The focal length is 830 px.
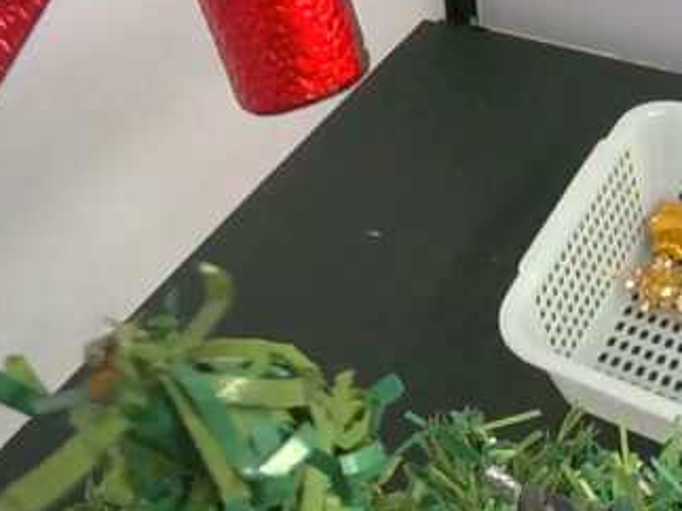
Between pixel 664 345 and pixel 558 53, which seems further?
pixel 558 53

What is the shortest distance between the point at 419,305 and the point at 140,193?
9.78 inches

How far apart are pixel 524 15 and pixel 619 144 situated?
0.403m

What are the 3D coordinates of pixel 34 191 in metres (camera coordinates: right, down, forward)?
(-0.222, -0.047, 0.619)

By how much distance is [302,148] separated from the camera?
0.845m

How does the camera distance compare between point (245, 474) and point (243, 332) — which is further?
point (243, 332)

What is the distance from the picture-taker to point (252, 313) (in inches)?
28.01

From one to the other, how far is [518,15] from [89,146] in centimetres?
55.1

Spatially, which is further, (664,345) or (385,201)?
(385,201)

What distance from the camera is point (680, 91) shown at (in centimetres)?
79.6

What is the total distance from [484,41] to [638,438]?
51.6 cm

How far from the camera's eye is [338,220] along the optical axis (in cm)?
76.7

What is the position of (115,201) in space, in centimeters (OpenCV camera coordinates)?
(-18.1, -4.4, 68.4)

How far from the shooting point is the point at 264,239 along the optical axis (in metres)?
0.768

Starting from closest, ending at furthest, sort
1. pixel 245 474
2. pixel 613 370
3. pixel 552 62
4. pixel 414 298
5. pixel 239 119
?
pixel 245 474, pixel 613 370, pixel 414 298, pixel 239 119, pixel 552 62

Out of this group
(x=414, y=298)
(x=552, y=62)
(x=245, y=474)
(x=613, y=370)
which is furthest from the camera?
(x=552, y=62)

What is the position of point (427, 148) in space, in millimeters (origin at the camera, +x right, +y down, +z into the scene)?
(86, -104, 812)

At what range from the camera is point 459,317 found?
0.664 metres

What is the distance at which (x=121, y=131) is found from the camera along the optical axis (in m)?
0.663

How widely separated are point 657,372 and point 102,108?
45.6 cm

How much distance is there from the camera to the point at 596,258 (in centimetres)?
60.3

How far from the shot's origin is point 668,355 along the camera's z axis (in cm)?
58.9

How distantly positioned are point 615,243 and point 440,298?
14.7cm
